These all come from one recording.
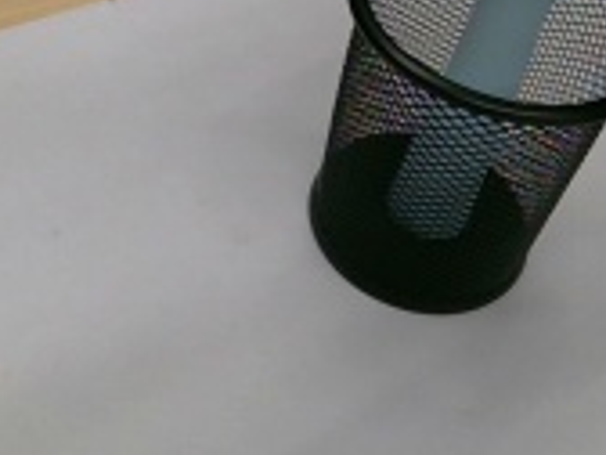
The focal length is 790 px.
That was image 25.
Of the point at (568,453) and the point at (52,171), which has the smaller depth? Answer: the point at (568,453)
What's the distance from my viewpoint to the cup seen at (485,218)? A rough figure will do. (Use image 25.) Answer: 24 cm
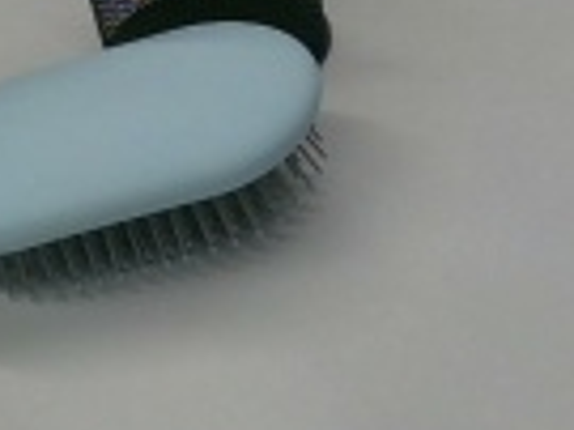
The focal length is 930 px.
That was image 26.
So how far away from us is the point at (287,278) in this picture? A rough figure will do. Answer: 25 cm
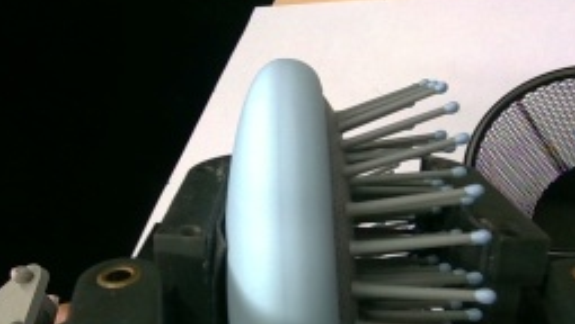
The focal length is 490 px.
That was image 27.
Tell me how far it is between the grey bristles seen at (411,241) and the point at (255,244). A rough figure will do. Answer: 3 cm
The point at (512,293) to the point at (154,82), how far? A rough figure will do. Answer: 127 cm
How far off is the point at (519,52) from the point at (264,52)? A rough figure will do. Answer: 29 cm
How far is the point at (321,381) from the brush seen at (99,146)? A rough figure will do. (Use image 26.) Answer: 8 cm
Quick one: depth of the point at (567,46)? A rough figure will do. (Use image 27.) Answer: 33 cm
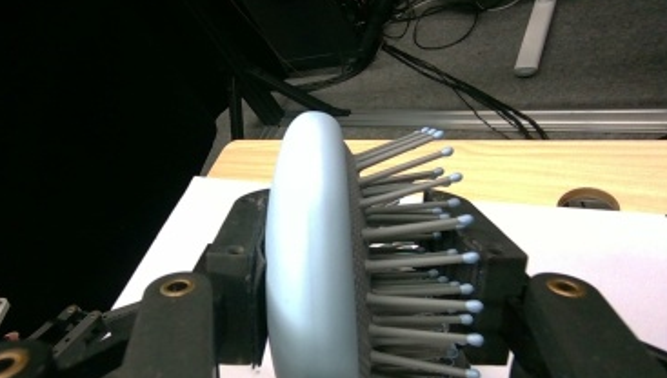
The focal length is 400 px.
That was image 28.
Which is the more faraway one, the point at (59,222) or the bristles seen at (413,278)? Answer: the point at (59,222)
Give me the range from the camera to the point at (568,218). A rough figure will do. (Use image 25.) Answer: 31 cm
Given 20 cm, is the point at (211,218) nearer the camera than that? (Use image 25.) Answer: no
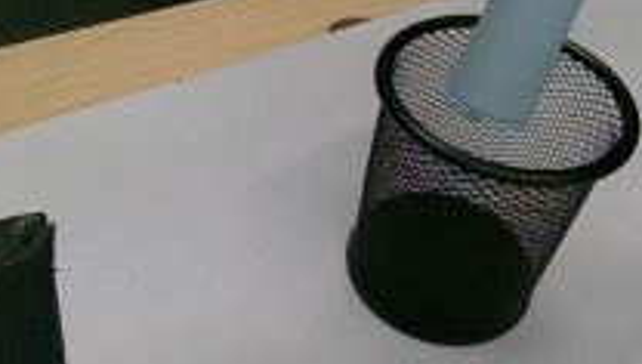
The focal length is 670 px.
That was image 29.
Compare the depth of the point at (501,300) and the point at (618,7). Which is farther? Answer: the point at (618,7)
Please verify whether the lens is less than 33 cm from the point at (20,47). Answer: no
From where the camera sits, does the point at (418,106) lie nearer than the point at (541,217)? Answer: no
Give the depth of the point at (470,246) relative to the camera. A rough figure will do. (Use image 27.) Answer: 8 cm
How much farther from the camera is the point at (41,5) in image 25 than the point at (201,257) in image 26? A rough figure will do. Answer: 12 cm
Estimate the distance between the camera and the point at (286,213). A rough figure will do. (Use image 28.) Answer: 7 cm
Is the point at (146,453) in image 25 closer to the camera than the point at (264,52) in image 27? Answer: yes
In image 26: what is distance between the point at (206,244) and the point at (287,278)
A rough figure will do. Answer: 3 cm
